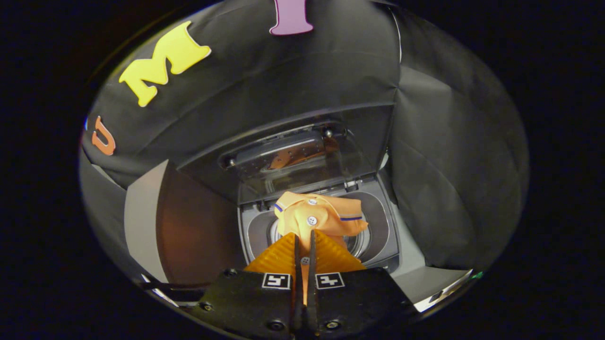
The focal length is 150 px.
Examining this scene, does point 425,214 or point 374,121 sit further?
point 425,214

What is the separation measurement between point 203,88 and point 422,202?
1064 millimetres

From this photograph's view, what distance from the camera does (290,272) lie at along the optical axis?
0.075 metres

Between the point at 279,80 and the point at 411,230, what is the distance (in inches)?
43.60

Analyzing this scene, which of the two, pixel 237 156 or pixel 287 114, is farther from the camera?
pixel 287 114

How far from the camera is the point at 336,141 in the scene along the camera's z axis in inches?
8.70

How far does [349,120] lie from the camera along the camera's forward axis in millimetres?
187

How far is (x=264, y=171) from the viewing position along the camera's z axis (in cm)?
24.9

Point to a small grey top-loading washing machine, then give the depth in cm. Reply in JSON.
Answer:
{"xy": [384, 222], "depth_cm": 28.8}

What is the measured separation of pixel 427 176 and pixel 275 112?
28.06 inches

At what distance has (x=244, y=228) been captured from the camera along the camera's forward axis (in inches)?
13.85

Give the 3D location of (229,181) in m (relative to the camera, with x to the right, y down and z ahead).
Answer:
(-0.149, 0.021, 0.265)

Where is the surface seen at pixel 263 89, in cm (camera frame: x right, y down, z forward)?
(-15.4, -34.3, 45.3)

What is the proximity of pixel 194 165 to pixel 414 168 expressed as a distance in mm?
763

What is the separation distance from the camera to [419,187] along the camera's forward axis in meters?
0.568

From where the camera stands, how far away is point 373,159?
28.4 centimetres

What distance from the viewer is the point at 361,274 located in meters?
0.061

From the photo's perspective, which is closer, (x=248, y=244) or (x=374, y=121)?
(x=374, y=121)

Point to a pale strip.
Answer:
(142,222)

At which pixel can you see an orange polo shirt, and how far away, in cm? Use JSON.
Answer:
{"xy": [317, 216], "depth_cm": 15.2}
